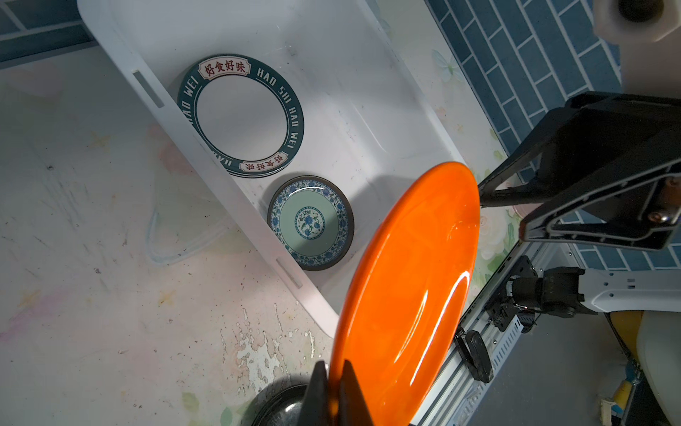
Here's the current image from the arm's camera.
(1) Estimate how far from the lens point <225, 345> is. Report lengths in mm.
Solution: 343
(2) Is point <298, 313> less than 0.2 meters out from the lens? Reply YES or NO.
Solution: NO
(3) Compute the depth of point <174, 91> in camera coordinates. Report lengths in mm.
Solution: 334
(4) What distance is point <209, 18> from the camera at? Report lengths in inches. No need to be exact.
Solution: 12
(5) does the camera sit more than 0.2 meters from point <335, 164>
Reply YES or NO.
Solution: YES
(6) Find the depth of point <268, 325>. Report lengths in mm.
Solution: 368
